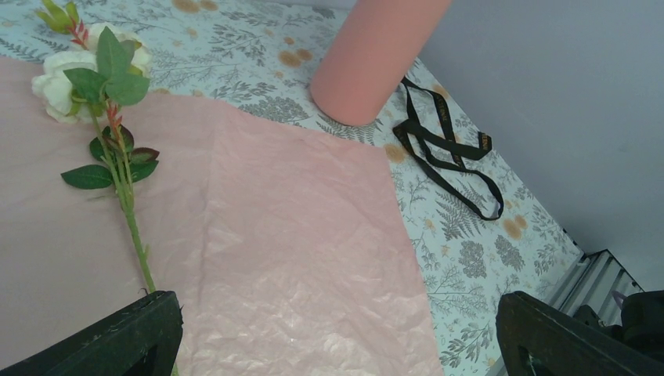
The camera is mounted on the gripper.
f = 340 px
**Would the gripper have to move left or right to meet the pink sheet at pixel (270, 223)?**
left

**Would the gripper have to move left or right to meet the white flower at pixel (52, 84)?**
left

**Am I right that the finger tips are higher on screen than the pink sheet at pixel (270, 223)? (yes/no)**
No.

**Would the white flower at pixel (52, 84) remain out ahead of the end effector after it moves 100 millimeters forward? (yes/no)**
Yes.

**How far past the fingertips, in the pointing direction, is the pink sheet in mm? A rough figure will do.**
260

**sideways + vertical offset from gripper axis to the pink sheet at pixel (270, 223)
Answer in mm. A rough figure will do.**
left 77 / down 129

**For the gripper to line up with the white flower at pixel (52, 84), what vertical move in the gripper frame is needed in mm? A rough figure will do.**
up 25

